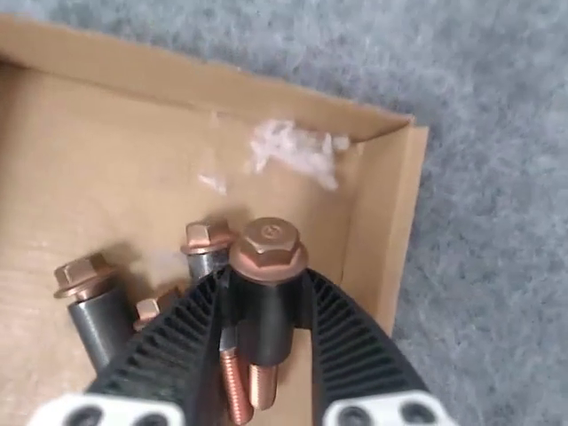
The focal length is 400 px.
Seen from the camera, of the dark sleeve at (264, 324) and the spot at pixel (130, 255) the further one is the spot at pixel (130, 255).
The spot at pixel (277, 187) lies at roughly 177 mm from the camera.
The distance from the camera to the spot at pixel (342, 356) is 91 mm.
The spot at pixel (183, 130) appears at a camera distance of 174 mm.
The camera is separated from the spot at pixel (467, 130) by 180 mm.
